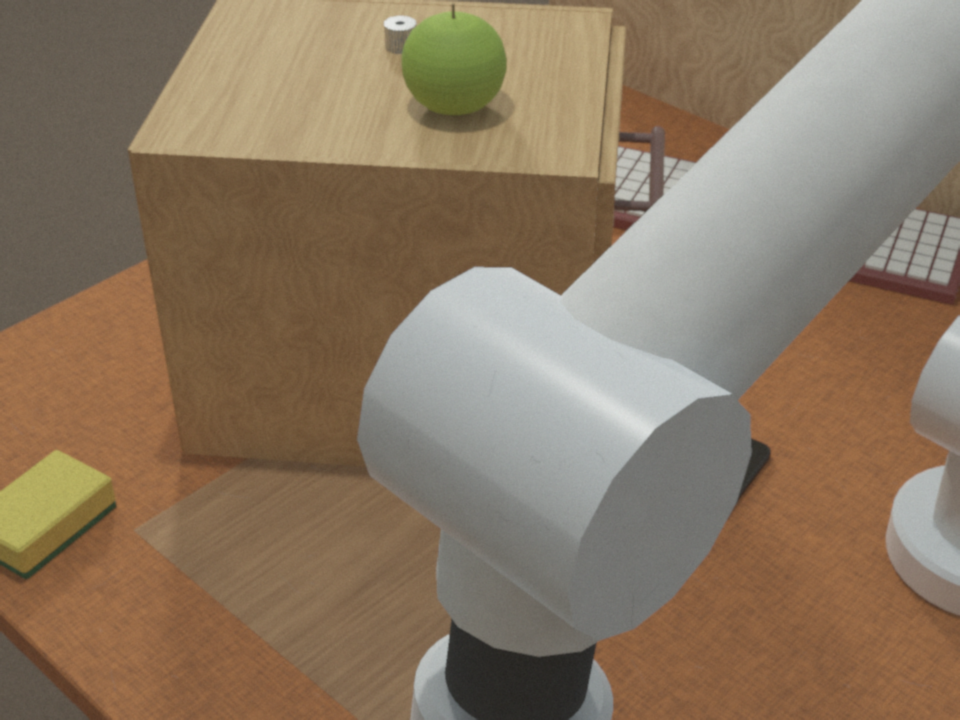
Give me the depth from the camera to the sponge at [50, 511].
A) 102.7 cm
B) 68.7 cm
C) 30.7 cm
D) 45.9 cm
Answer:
A
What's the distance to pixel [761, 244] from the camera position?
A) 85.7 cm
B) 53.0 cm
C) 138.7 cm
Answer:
B
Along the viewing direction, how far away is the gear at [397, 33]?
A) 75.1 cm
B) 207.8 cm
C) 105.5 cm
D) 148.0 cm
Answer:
C
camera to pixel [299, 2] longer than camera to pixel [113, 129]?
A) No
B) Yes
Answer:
A
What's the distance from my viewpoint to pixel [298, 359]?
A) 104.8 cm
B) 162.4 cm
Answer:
A
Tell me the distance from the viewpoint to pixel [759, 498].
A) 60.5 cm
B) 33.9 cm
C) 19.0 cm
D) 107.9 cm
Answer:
D
